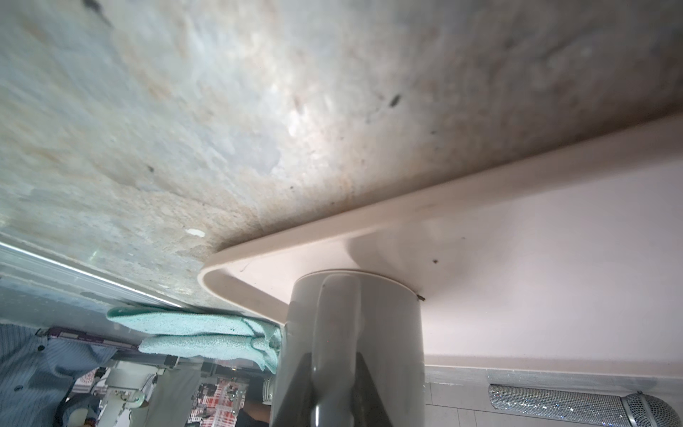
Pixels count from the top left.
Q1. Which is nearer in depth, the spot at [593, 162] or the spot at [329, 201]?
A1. the spot at [593, 162]

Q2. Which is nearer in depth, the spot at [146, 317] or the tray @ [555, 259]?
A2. the tray @ [555, 259]

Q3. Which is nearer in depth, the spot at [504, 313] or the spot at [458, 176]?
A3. the spot at [458, 176]

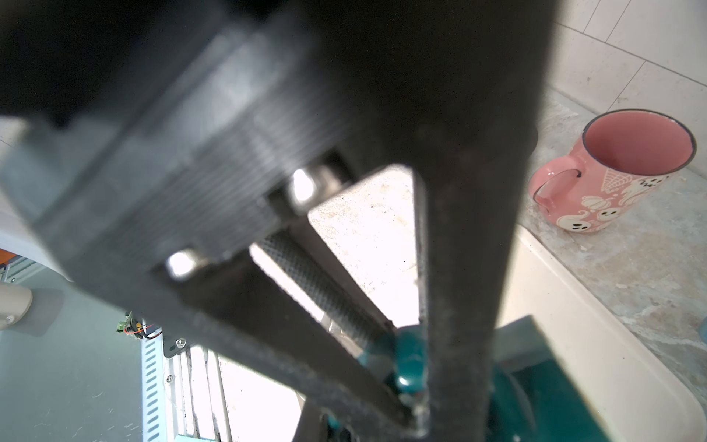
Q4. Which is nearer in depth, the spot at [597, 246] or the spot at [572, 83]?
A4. the spot at [597, 246]

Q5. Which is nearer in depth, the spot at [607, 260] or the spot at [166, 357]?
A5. the spot at [607, 260]

